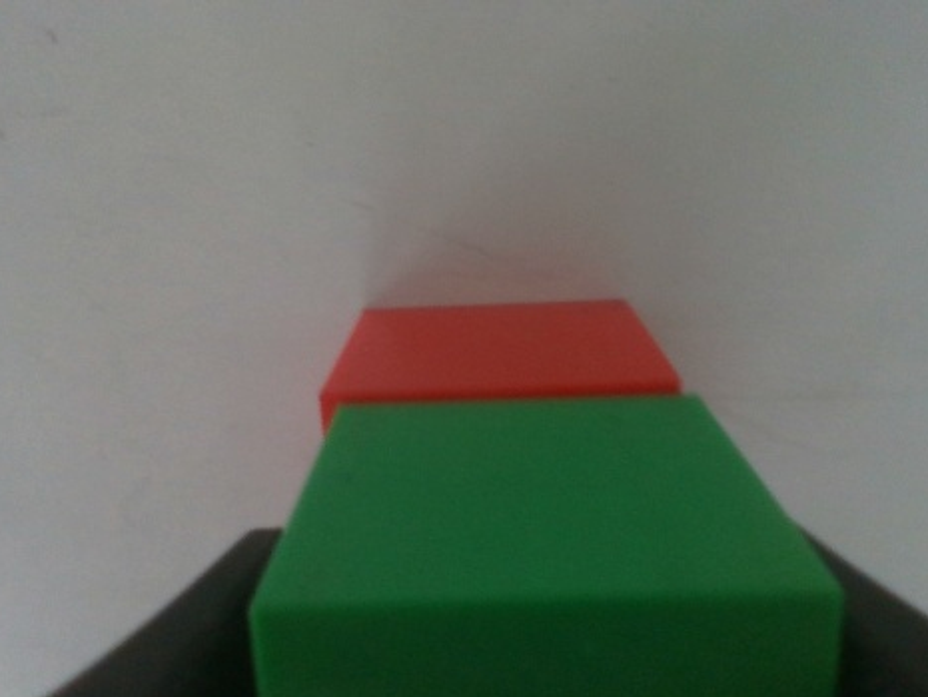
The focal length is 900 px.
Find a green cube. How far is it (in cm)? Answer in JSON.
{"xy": [543, 562], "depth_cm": 9.0}
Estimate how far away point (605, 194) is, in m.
0.166
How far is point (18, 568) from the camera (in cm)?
18.2
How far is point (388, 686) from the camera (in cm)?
8.5
